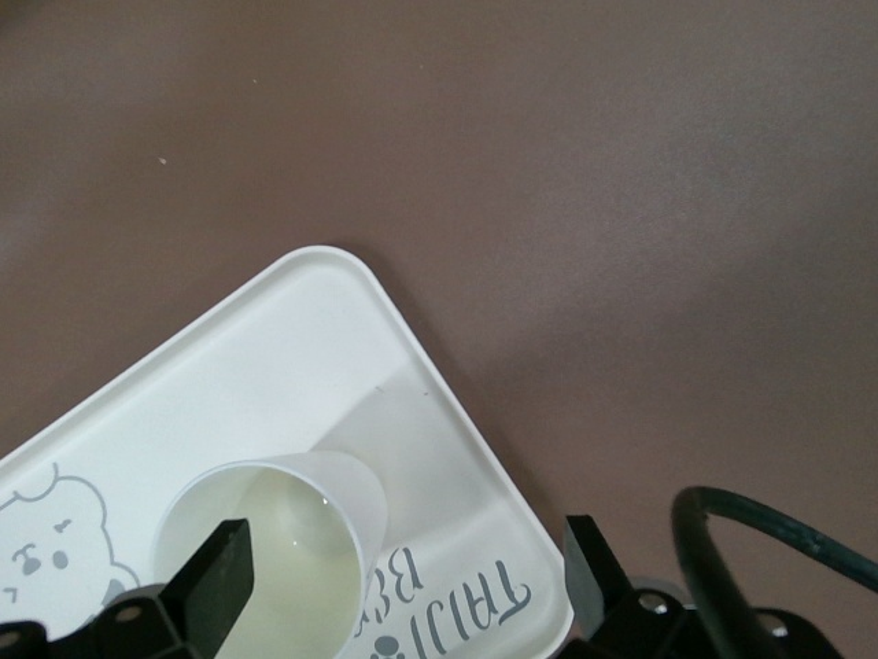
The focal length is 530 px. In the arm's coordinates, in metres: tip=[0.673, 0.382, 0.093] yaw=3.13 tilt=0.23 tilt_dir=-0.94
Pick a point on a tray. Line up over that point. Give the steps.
Tray: pixel (306, 363)
Spot straight below the gripper: (444, 468)
Gap right in the image ≈ -0.068 m
Gap up in the image ≈ 0.051 m
Image right, in the arm's axes = (cos(yaw), sin(yaw)) = (cos(3.13), sin(3.13)) = (-1.000, 0.012)
Image up, in the arm's axes = (-sin(yaw), cos(yaw)) = (-0.012, -1.000)
Move = gap right · image right + gap up · image up = -0.068 · (-1.000, 0.012) + 0.051 · (-0.012, -1.000) = (0.067, -0.052) m
Goal = tip + move = (0.673, 0.382) + (0.067, -0.052) = (0.740, 0.330) m
Distance to move = √(0.067² + (-0.052)²) = 0.085 m
Lined up before the move (within 0.02 m)? 0.085 ≥ 0.02, so no
